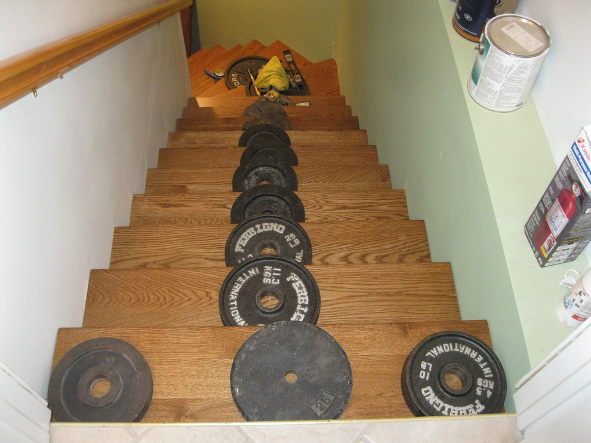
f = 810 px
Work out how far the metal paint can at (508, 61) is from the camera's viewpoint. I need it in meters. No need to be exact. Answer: 1.94
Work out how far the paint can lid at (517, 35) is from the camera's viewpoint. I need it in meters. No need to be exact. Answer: 1.97
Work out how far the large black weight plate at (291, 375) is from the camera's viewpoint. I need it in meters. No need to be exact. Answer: 1.85
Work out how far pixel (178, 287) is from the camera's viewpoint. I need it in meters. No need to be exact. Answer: 2.13
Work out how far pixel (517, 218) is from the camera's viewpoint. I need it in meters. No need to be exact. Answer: 1.94
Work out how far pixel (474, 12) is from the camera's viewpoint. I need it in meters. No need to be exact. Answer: 2.15
